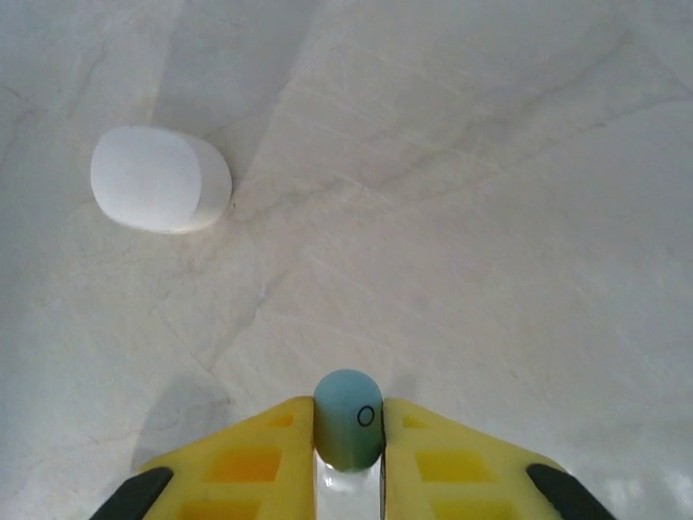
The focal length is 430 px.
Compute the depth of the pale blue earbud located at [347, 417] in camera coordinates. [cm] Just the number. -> 8
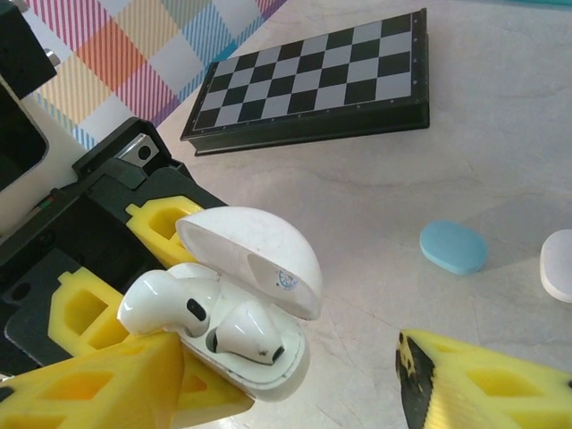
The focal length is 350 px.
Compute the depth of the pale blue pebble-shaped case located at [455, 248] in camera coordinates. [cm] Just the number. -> 32
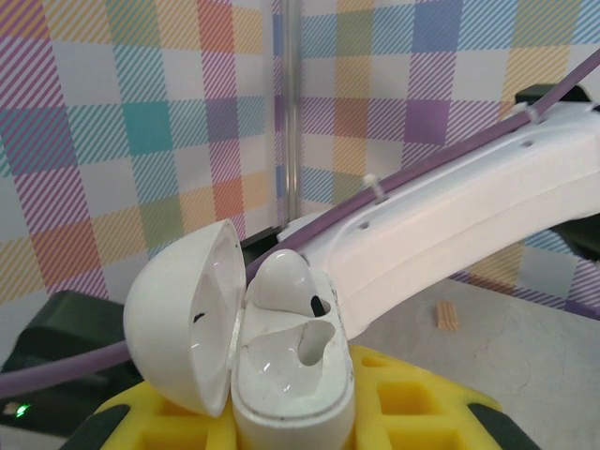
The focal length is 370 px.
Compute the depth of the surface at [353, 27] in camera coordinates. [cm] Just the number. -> 79
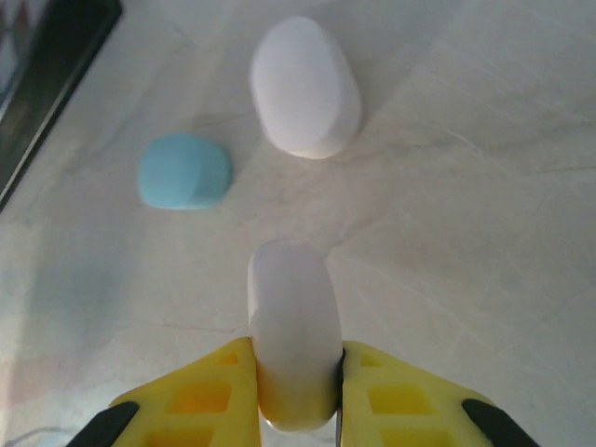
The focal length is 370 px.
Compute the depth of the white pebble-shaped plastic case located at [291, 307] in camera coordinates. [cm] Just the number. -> 8
